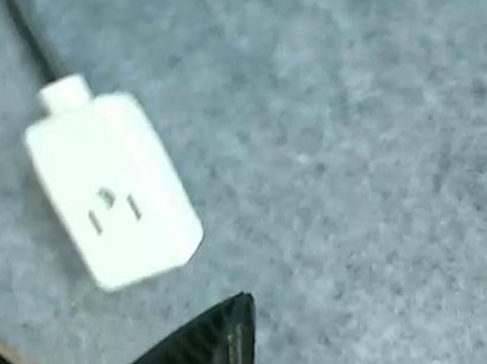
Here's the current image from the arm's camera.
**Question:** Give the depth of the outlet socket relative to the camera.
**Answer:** about 14.3 cm

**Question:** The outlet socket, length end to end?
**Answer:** about 5.9 cm

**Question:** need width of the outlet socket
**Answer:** about 3.4 cm

